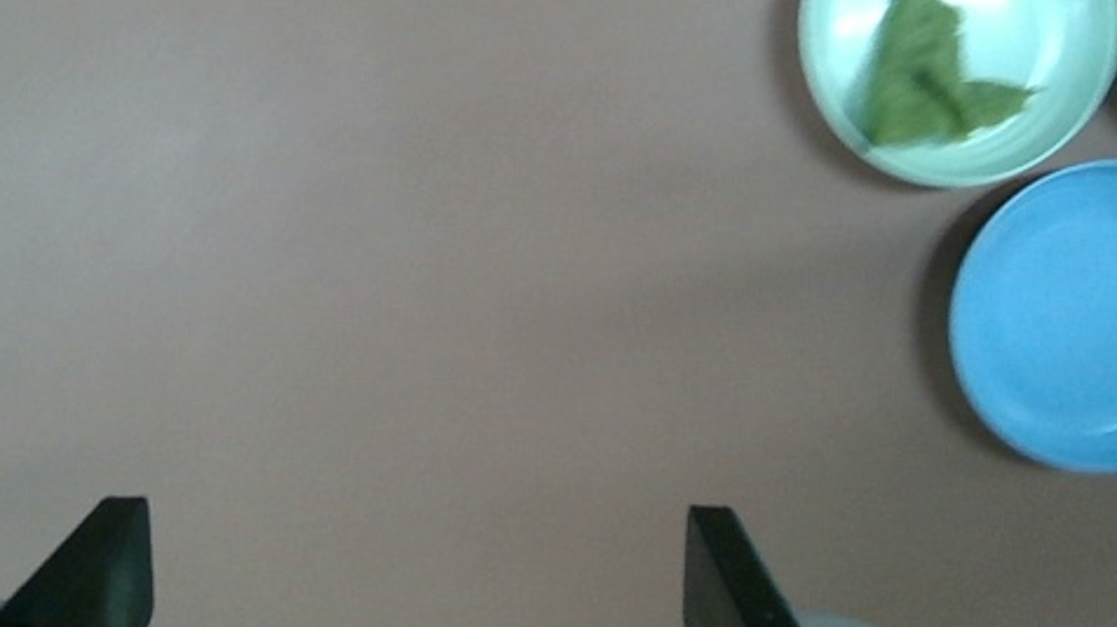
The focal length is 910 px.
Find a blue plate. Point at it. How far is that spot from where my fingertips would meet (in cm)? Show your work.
Where the fingertips would meet: pixel (419, 549), depth ≈ 16.4 cm
Blue plate: pixel (1087, 290), depth ≈ 58.6 cm
Ahead = object depth - fingertip depth = 58.6 - 16.4 = 42.2 cm
Right of the fingertips ≈ 40.8 cm
Down from the fingertips ≈ -0.7 cm
Total distance = √(ahead² + right² + down²) = √(42.2² + 40.8² + (-0.7)²) = 58.7 cm
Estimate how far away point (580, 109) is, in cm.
58.3
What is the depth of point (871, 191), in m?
0.590
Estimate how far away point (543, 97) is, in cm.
58.2
